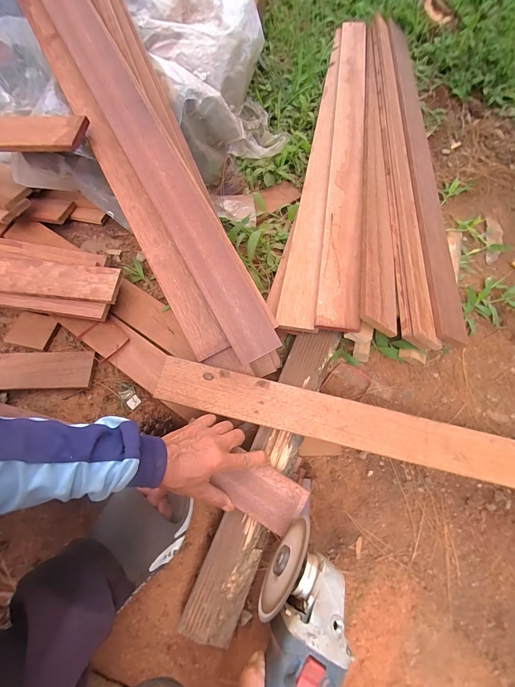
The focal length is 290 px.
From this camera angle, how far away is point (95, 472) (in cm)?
28.7

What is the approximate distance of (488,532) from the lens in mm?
419

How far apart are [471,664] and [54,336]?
78.6 cm

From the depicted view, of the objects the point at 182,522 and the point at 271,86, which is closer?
the point at 182,522

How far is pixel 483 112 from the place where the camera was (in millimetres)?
719

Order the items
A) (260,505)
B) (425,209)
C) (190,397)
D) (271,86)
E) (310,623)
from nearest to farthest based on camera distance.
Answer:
(310,623)
(260,505)
(190,397)
(425,209)
(271,86)

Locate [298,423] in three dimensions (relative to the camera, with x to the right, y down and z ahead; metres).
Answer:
(0.058, 0.114, 0.414)

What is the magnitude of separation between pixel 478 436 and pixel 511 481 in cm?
6.7

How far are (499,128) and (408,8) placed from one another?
49.2 cm

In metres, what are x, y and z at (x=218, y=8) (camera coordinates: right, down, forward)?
(-0.076, -0.664, 0.577)

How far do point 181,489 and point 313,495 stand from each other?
207 mm

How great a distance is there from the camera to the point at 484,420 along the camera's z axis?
467mm

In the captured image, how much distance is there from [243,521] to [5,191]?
0.70 meters

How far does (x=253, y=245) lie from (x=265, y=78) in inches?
20.43

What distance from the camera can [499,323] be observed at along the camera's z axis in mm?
504

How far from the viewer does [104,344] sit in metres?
0.51

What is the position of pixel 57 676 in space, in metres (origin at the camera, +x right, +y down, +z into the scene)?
(-0.127, 0.211, 0.185)

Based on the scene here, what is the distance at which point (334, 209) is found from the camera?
514mm

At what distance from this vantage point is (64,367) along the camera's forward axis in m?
0.50

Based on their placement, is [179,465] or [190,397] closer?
[179,465]

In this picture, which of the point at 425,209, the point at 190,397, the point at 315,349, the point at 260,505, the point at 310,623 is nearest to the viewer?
the point at 310,623

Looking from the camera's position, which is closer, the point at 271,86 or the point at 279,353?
the point at 279,353

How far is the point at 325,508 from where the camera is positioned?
43.2 cm
